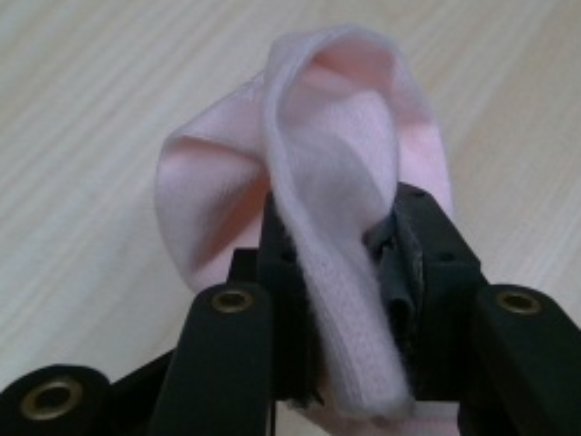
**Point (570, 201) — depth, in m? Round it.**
0.19 metres

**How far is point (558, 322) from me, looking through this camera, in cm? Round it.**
7 centimetres

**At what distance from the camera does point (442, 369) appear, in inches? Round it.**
3 inches

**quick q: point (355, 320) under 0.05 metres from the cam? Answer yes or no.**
no

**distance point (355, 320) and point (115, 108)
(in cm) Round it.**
14 centimetres

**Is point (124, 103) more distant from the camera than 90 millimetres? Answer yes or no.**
yes

